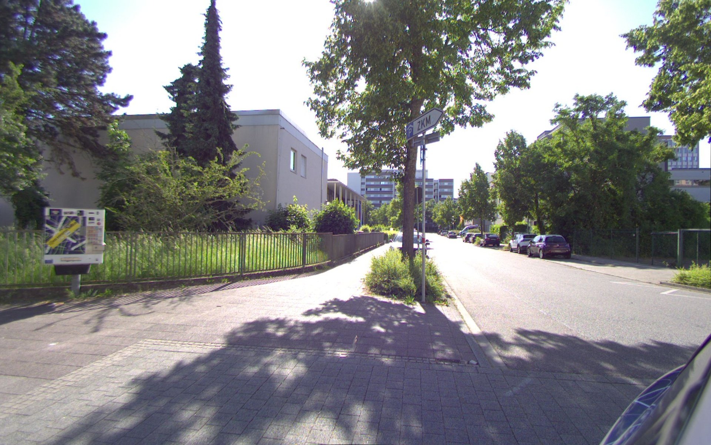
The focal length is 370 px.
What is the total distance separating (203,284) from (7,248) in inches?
162

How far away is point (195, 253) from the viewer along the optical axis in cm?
957

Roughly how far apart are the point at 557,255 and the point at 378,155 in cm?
1795

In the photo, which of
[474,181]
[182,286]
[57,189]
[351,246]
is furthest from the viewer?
[474,181]

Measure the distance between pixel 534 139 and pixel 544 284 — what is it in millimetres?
30299

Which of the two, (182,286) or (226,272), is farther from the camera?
(226,272)

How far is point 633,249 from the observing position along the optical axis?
26.4 m

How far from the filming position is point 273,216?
19791 millimetres

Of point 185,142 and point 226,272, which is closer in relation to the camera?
point 226,272

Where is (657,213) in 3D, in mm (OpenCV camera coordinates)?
(22577, -323, 27018)

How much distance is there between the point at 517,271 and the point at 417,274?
7161 millimetres

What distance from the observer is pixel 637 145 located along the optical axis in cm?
2561

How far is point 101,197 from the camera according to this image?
14.7m

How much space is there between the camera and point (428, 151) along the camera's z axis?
25.0 ft

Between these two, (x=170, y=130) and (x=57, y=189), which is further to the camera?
(x=57, y=189)

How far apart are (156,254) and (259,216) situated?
1382 centimetres

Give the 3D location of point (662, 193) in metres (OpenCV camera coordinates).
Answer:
(23.44, -1.82, 27.64)

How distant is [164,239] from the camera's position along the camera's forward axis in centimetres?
1017

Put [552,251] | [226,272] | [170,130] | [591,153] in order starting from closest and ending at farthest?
[226,272], [170,130], [552,251], [591,153]

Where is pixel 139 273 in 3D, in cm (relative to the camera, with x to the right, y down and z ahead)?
(-479, 120, 833)

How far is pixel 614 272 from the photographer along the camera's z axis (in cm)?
1476

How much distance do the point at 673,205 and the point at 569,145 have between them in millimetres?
8088

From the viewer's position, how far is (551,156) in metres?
29.4
